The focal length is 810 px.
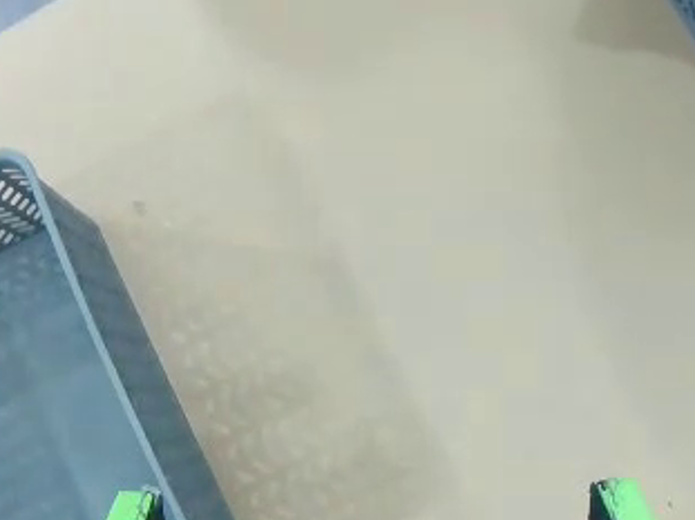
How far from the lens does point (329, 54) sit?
0.566 m

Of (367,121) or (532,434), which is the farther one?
(367,121)

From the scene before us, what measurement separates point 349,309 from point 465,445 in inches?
4.70

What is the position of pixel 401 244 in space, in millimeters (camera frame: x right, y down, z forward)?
(36, -11, 544)

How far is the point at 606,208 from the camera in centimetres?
53.9

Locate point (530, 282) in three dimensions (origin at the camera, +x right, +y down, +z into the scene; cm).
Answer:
(12.3, 1.5, 53.5)

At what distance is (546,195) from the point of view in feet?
1.781

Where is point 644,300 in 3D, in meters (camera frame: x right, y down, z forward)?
(0.203, 0.028, 0.529)

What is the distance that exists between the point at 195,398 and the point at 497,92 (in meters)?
0.298

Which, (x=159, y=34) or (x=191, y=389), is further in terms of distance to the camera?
(x=159, y=34)

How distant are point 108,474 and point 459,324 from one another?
10.28 inches

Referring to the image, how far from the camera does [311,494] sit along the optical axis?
0.524m

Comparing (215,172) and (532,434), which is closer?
(532,434)

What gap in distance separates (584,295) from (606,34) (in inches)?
7.62

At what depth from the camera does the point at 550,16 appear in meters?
0.561

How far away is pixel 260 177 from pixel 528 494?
28.3 cm

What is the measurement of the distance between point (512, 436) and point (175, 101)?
1.091 feet

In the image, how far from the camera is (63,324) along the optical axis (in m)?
0.545

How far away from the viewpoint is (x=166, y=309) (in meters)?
0.547

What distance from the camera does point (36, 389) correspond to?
1.769 feet

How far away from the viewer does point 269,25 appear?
57.2cm
